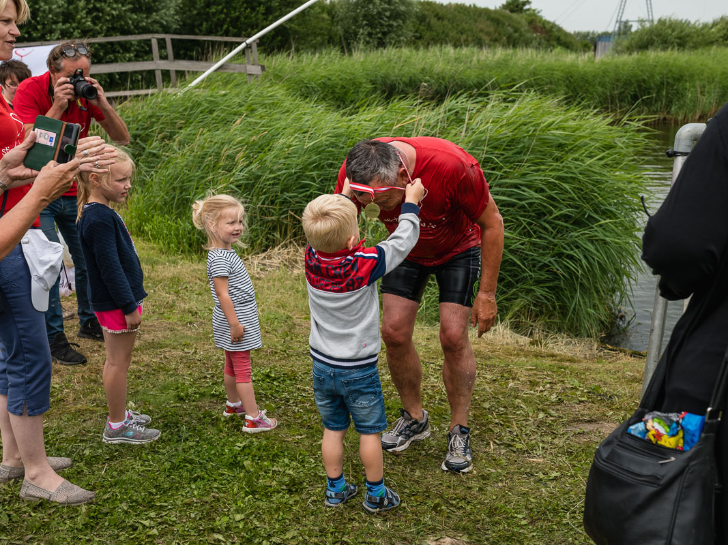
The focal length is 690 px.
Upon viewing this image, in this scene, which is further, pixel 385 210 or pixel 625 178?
pixel 625 178

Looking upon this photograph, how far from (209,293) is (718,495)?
203 inches

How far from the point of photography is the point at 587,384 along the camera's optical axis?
14.5 ft

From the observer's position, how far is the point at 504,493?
122 inches

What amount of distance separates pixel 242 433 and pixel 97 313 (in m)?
0.97

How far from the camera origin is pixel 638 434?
162 centimetres

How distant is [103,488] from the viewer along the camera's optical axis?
298 cm

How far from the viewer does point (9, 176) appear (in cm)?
227

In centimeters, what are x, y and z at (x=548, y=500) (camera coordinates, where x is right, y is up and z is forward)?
(81, -100, 303)

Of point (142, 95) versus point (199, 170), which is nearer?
point (199, 170)

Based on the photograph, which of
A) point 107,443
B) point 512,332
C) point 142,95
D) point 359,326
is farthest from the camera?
point 142,95

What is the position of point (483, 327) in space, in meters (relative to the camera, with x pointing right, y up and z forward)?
(0.56, -0.26, 3.23)

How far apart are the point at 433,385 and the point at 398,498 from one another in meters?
1.43

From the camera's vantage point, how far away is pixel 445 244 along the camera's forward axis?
3256mm

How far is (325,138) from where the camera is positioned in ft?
25.1

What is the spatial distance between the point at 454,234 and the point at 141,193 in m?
6.02

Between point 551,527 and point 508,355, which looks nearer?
point 551,527

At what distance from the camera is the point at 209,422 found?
3657 millimetres

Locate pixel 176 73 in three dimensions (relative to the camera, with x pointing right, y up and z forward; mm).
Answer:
(-4782, 5068, 17420)

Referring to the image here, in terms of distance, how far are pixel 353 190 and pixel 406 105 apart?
229 inches

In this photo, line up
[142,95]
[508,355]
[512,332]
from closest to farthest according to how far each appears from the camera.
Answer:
[508,355]
[512,332]
[142,95]

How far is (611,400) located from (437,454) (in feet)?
4.40

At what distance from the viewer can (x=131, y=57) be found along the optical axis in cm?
1781
